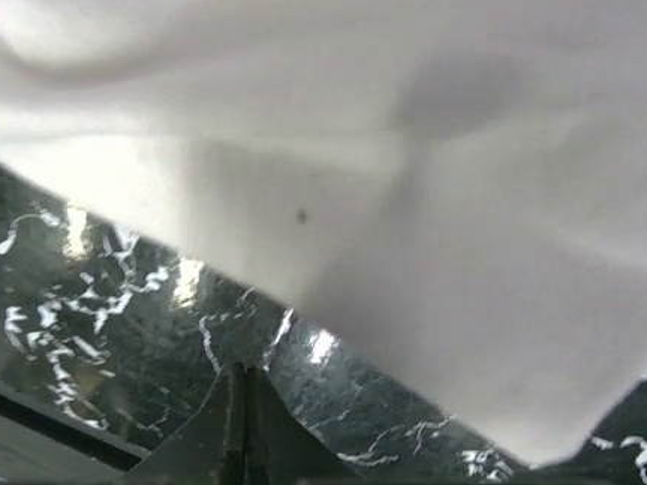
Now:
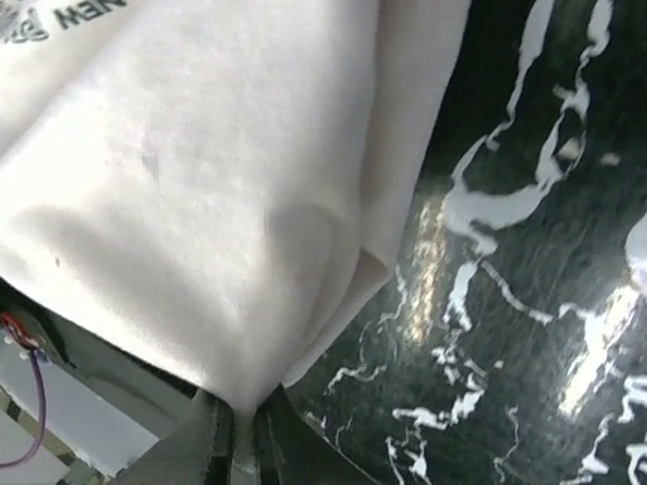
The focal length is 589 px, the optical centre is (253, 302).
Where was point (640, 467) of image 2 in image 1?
out of view
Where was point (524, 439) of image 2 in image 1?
out of view
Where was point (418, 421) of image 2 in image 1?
out of view
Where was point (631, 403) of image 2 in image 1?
out of view
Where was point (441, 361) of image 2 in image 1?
[468, 460]
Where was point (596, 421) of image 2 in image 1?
out of view
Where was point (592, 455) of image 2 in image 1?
out of view
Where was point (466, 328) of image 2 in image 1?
hidden
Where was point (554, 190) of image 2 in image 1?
out of view
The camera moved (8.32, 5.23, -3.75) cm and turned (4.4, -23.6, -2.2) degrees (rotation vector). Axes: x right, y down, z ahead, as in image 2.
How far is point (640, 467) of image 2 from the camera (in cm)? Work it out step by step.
Match in image 1: out of view, so can't triangulate
Depth by eye ≈ 16.2 cm
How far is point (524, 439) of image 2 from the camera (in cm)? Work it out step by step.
Match in image 1: out of view, so can't triangulate
Depth by eye ≈ 18.6 cm
